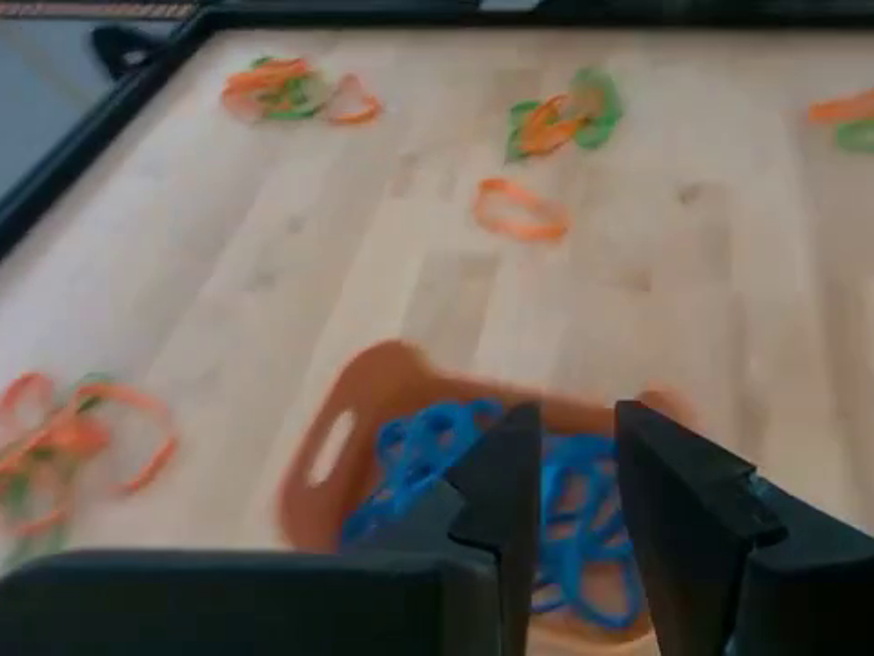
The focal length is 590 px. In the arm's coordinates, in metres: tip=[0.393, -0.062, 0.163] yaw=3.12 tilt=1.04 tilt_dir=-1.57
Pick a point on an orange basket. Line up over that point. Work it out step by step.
Orange basket: at (390, 383)
Where the gripper would land: (568, 639)
Offset right in the image ≈ -0.077 m
Offset up in the image ≈ 0.101 m
Image right, in the arm's axes = (cos(yaw), sin(yaw)) = (cos(3.12), sin(3.12)) = (-1.000, 0.022)
Image up, in the arm's axes = (-sin(yaw), cos(yaw)) = (-0.022, -1.000)
Move = offset right × image right + offset up × image up = -0.077 × (-1.000, 0.022) + 0.101 × (-0.022, -1.000) = (0.075, -0.103) m
Goal = tip + move = (0.393, -0.062) + (0.075, -0.103) = (0.468, -0.165) m
Distance to move = √(0.075² + (-0.103)²) = 0.127 m
Lined up before moving (within 0.02 m)? 0.127 ≥ 0.02, so no
